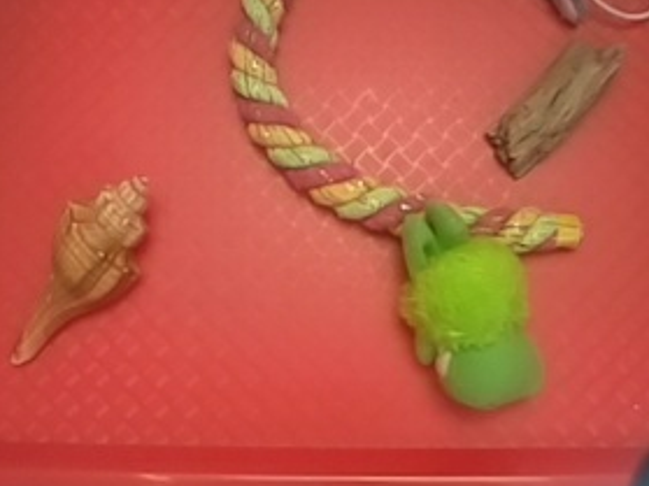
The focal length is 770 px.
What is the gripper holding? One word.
Nothing
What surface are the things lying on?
They are lying on a red tray with a textured crisscross pattern.
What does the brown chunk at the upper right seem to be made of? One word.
Wood
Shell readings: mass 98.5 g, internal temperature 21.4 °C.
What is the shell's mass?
The shell's mass is 98.5 g.
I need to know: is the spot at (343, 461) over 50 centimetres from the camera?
no
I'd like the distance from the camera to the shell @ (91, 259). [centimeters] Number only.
27.0
